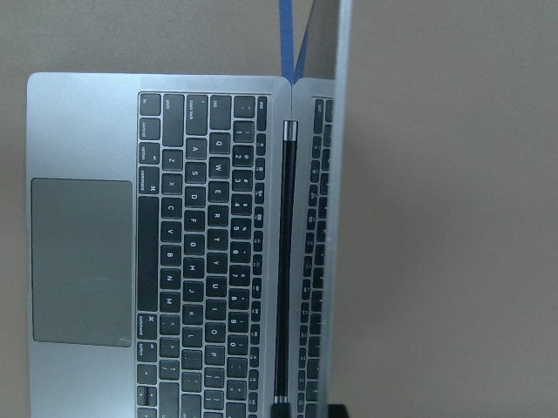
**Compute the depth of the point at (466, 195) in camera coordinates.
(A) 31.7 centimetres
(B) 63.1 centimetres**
(A) 31.7 centimetres

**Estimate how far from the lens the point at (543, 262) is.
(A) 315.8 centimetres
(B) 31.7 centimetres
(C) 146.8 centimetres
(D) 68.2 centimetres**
(B) 31.7 centimetres

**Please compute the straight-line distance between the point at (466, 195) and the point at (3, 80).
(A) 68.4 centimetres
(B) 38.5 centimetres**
(B) 38.5 centimetres

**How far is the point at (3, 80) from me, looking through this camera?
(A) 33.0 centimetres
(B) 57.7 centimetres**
(A) 33.0 centimetres

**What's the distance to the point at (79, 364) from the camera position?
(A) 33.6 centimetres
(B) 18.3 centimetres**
(A) 33.6 centimetres

